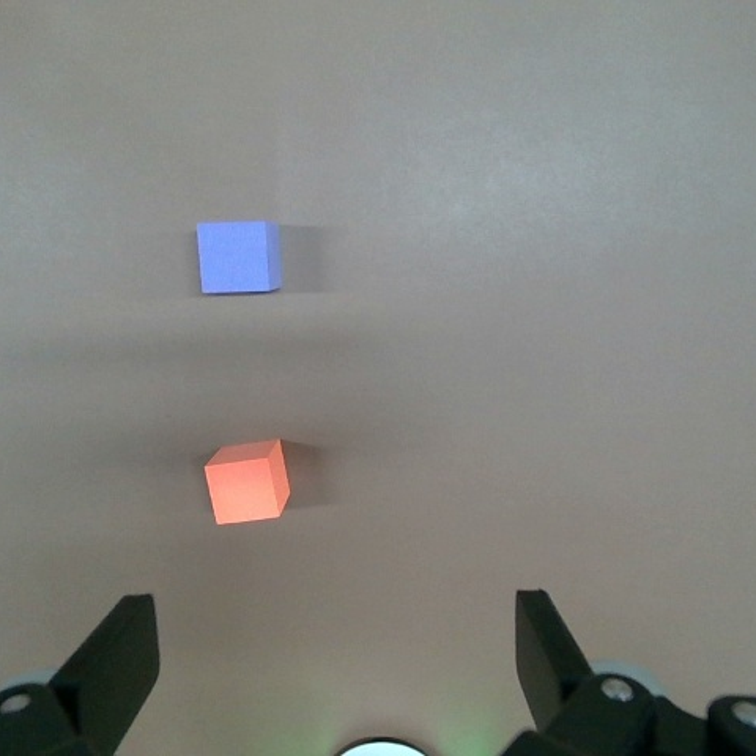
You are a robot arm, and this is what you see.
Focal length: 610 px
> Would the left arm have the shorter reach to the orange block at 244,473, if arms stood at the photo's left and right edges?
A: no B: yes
B
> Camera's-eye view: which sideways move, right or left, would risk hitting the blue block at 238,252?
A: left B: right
A
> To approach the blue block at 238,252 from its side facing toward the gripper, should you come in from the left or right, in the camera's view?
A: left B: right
B
